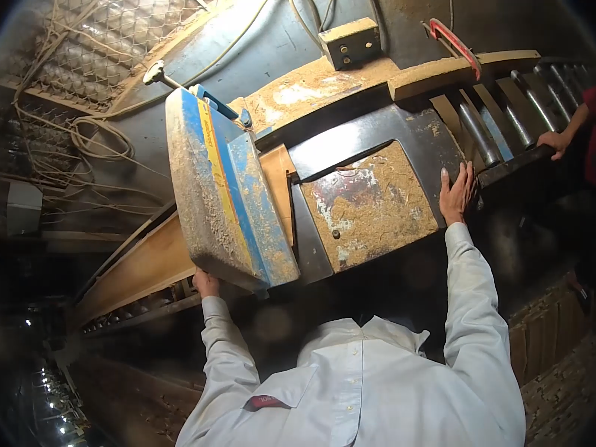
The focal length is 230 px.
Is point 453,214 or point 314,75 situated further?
point 314,75

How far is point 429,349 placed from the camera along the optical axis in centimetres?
52.1

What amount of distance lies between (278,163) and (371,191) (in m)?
0.265

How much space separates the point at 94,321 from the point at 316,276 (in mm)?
1608

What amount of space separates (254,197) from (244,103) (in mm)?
426

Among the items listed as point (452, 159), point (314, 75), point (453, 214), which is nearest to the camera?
point (453, 214)

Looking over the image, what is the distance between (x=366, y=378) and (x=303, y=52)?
1159 mm

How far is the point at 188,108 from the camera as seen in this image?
0.420m

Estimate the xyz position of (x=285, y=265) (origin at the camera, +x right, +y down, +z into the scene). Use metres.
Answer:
(-0.025, 0.088, 0.474)

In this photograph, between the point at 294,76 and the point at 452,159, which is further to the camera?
the point at 294,76

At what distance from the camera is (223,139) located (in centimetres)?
53.2

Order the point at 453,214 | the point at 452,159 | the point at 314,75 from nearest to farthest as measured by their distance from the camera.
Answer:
the point at 453,214 → the point at 452,159 → the point at 314,75

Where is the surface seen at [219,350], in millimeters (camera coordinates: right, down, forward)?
(-169, 274, 421)

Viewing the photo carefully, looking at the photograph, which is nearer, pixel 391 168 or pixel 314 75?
pixel 391 168

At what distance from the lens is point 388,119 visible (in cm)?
56.3

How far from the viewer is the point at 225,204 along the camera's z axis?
0.442 m

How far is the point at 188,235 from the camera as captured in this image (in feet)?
1.158

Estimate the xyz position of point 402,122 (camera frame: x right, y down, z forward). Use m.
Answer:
(0.292, -0.280, 0.546)

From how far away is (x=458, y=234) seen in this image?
422mm

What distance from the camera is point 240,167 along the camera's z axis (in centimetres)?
52.6

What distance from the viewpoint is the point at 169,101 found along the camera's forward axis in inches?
15.75

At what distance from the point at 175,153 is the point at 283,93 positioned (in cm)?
46.8

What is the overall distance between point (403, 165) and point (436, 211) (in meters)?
0.148
